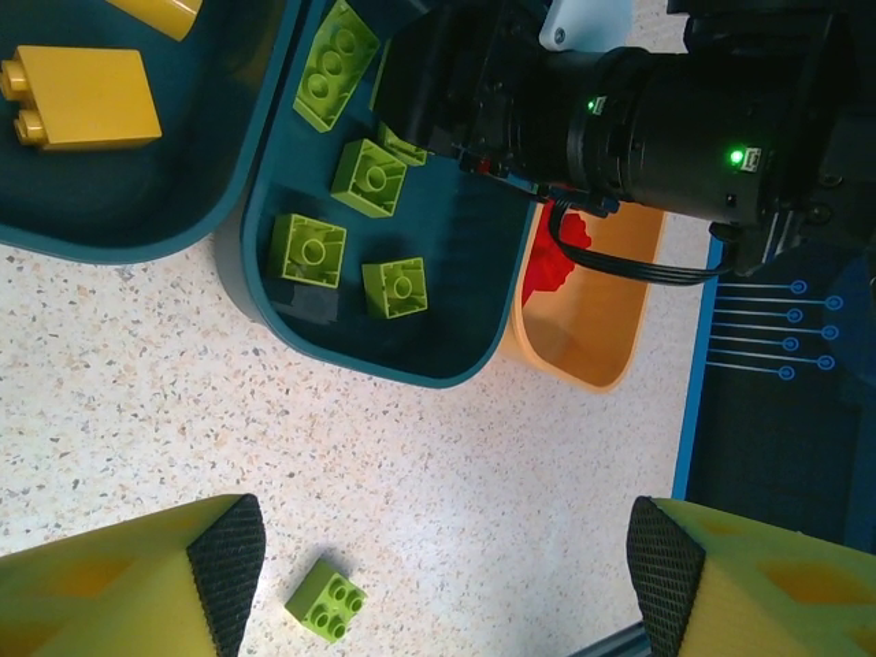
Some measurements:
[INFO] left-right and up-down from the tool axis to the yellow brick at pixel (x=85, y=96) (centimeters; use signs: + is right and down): -13, -6
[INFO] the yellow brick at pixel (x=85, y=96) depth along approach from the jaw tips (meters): 0.14
